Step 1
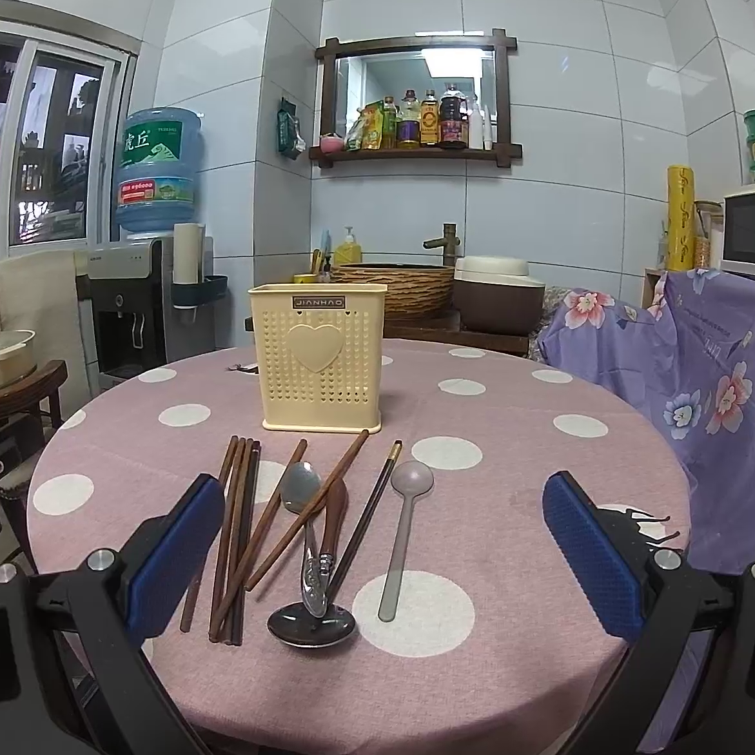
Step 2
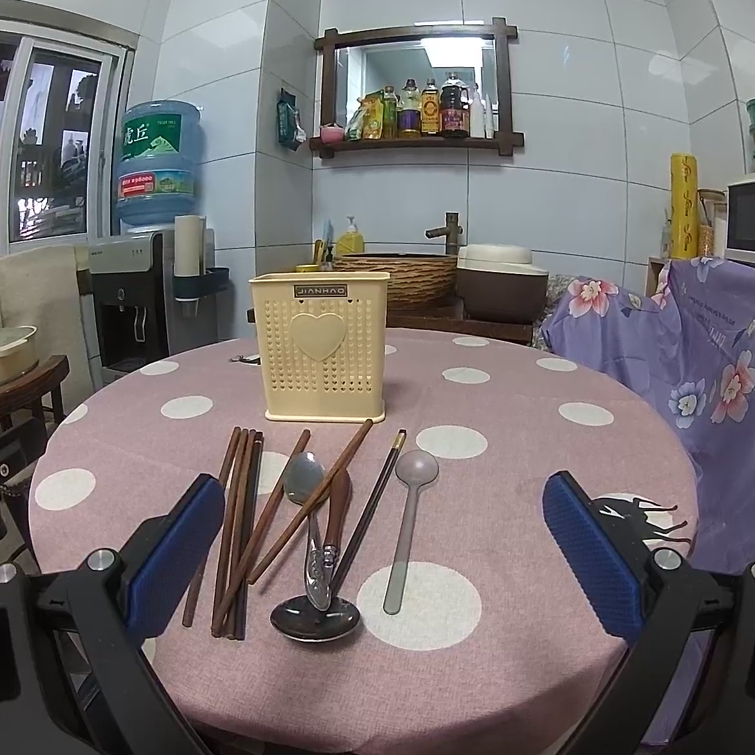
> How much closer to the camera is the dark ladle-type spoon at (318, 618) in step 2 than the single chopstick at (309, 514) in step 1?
9.9 cm
